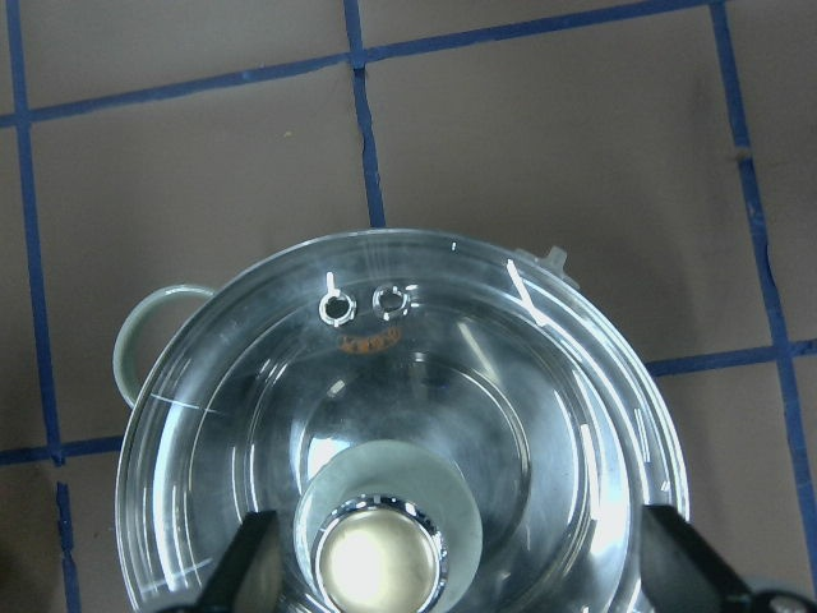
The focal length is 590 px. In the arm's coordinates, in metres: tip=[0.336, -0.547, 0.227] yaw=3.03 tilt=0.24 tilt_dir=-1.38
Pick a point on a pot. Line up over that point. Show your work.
Pot: at (455, 437)
Spot straight below the gripper: (455, 479)
Gap right in the image ~ -0.001 m
Gap up in the image ~ 0.003 m
Image right, in the arm's axes = (cos(yaw), sin(yaw)) = (cos(3.03), sin(3.03)) = (-0.994, 0.111)
Image up, in the arm's axes = (-sin(yaw), cos(yaw)) = (-0.111, -0.994)
Move = gap right * image right + gap up * image up = -0.001 * (-0.994, 0.111) + 0.003 * (-0.111, -0.994) = (0.001, -0.003) m
Goal = tip + move = (0.336, -0.547) + (0.001, -0.003) = (0.337, -0.550) m
Distance to move = sqrt(0.001**2 + (-0.003)**2) = 0.003 m
Lined up before moving (within 0.02 m)? 0.003 < 0.02, so yes
